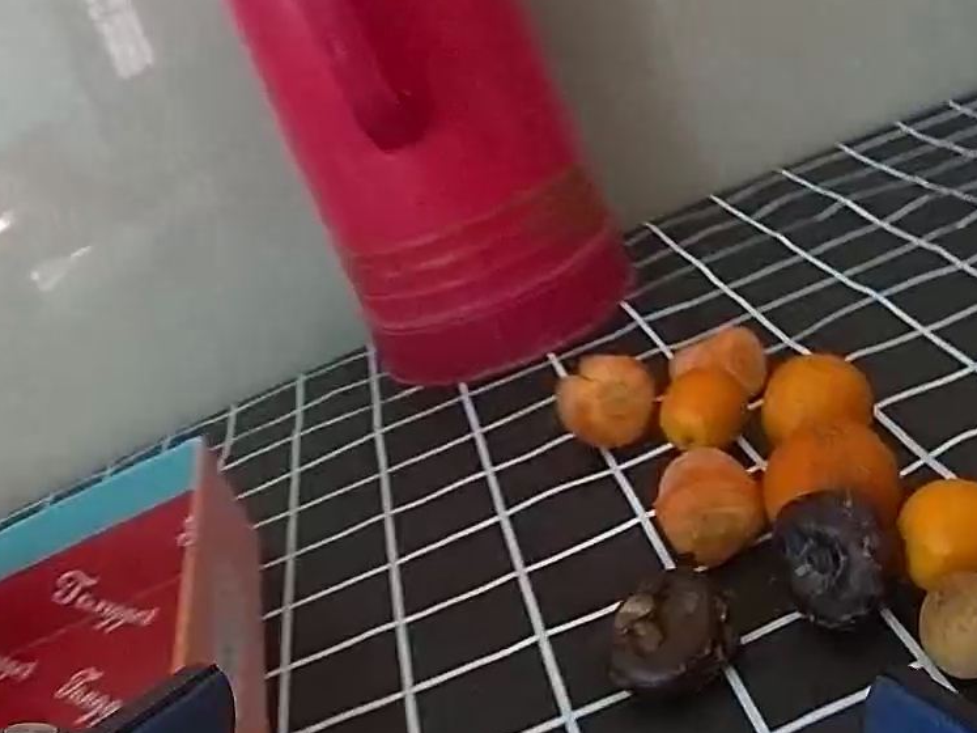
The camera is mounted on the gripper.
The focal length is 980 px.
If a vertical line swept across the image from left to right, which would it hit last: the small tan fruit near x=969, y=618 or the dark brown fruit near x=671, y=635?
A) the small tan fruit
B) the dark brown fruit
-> A) the small tan fruit
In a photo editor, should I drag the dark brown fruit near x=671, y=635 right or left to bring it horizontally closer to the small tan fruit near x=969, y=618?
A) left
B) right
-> B) right
